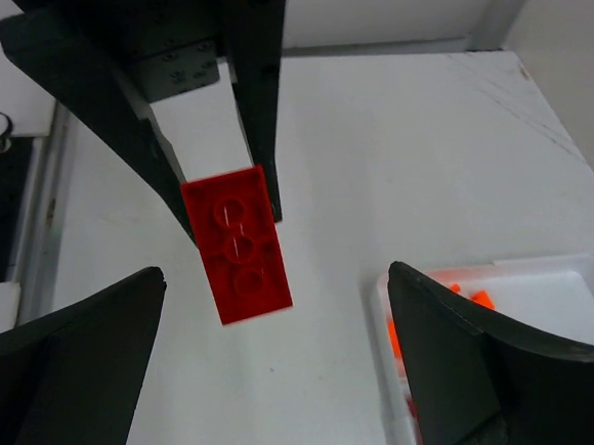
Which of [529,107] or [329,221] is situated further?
[529,107]

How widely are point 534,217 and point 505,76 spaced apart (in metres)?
0.272

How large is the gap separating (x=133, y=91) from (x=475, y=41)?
0.796 m

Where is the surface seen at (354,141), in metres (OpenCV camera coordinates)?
(0.079, -0.111, 0.557)

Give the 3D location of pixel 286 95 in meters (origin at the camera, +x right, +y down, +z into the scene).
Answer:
(-0.016, -0.186, 0.592)

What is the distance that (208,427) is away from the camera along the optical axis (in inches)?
14.44

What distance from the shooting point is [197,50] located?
173 mm

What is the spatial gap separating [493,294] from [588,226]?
0.593ft

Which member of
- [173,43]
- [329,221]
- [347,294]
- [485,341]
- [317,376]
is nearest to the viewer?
[485,341]

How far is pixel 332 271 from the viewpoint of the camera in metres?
0.456

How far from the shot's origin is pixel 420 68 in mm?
649

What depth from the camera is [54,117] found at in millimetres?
531

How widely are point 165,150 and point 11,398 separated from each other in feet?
0.394

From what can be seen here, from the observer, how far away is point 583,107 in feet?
1.867

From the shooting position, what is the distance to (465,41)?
0.781 meters

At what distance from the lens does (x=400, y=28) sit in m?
0.725

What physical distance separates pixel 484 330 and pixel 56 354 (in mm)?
88

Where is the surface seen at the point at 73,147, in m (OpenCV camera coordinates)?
(-0.288, -0.096, 0.512)

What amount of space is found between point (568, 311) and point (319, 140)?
359 mm

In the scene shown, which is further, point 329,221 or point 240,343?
point 329,221

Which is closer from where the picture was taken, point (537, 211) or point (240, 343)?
point (240, 343)

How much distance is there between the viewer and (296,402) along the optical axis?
384mm

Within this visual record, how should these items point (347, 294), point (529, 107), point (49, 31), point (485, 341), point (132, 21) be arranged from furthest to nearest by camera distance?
point (529, 107) > point (347, 294) > point (132, 21) > point (49, 31) > point (485, 341)
